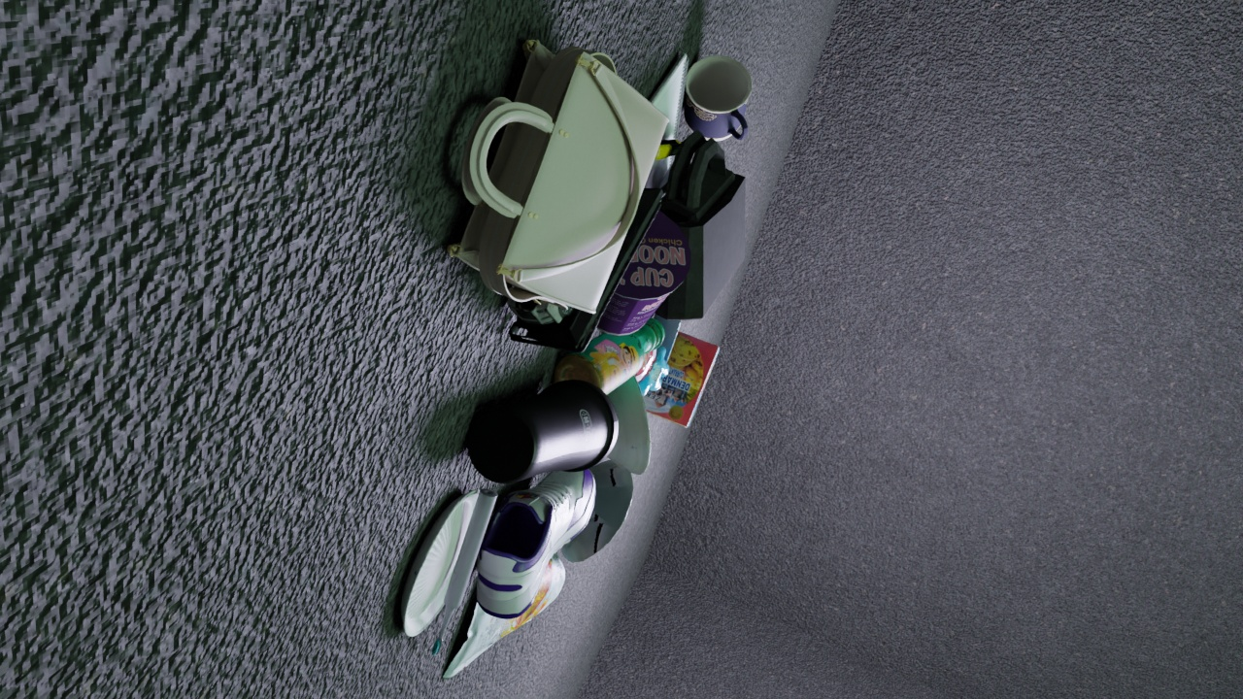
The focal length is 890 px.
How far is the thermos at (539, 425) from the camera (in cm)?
93.9
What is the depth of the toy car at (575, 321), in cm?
83.0
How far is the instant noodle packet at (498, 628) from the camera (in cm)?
123.3
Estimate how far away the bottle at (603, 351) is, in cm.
114.4
